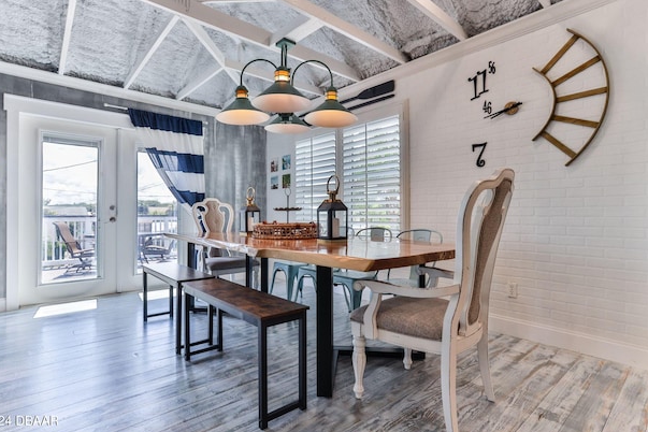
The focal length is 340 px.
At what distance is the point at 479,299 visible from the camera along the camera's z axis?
1.65 metres

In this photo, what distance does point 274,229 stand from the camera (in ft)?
7.70

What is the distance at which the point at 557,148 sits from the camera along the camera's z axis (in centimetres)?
256

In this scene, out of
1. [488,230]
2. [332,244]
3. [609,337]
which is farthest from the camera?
[609,337]

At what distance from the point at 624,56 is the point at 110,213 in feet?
16.3

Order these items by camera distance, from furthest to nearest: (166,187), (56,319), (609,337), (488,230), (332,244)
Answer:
(166,187), (56,319), (609,337), (332,244), (488,230)

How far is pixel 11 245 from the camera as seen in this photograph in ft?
11.1

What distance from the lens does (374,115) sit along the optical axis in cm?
385

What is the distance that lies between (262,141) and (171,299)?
3.04m

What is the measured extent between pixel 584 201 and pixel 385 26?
2.25 metres

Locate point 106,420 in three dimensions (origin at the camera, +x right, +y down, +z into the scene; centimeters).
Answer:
(-102, 96, 160)

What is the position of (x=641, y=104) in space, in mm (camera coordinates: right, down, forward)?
(2007, -706, 2218)

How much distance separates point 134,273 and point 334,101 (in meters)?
3.38

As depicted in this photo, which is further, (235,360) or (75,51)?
(75,51)

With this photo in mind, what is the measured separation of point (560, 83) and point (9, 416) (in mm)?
3886

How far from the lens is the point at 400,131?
11.7 feet

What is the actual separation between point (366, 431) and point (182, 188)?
3.77 meters

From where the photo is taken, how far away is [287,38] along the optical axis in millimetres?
2896

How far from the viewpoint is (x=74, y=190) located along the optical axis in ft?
12.6

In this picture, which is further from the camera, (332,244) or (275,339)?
(275,339)

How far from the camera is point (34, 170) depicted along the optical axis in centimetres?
360

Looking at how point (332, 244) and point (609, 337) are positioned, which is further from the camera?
point (609, 337)

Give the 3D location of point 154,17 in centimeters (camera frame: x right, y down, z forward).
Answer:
(-165, -193, 327)
